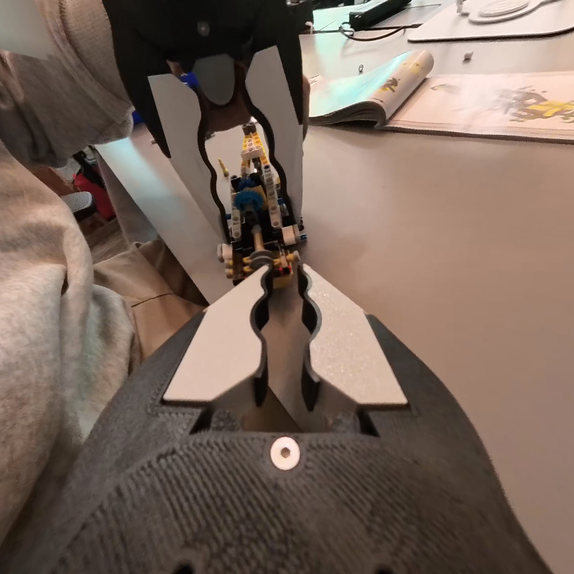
The open instruction booklet at (435,102) is at a depth of 28.2 cm.
The depth of the surface at (248,115) is 18.4 cm.
From where the picture was taken, the model at (257,217) is about 18.5 cm away.
The distance between the camera and the small yellow pin at (221,164) comes out to 31.2 cm.
The surface at (141,321) sits 24.9 cm from the camera.
Relative to the surface at (81,260), the surface at (76,146) is further back by 8.7 cm.
